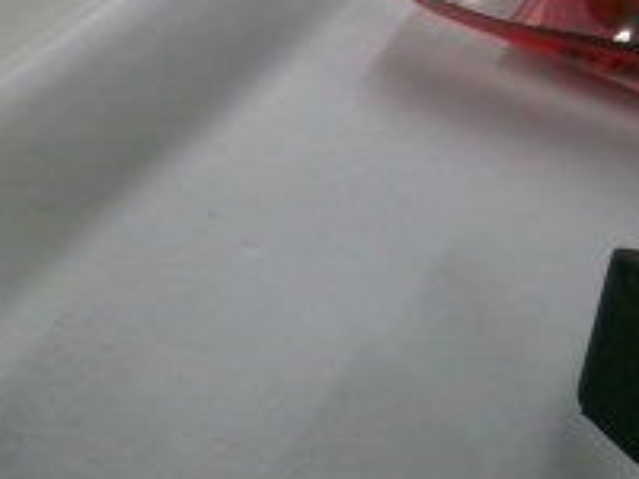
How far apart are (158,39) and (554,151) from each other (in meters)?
0.084

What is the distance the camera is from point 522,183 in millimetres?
142

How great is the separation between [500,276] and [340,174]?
0.035m

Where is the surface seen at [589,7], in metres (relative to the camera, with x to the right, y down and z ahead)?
(0.050, -0.044, 0.145)

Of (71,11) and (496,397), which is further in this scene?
(71,11)

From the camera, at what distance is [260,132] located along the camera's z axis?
0.459 ft

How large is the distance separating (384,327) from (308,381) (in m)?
0.017

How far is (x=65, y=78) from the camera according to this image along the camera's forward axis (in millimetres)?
140

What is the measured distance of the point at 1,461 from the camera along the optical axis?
10.3 centimetres

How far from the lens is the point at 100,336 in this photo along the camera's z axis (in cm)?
11.5

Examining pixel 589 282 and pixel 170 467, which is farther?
pixel 589 282

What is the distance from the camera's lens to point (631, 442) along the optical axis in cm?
8.9

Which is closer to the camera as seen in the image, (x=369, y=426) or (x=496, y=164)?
(x=369, y=426)

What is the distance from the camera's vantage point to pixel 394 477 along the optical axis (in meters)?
0.111

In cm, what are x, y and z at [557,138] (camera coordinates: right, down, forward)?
(4.6, -2.0, 14.9)

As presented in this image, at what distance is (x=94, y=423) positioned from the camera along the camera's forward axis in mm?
108

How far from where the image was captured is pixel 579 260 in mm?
136

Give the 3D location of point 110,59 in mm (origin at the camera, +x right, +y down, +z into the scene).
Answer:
(-44, -38, 144)

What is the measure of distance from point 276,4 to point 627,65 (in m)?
0.070

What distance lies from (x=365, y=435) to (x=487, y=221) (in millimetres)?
48
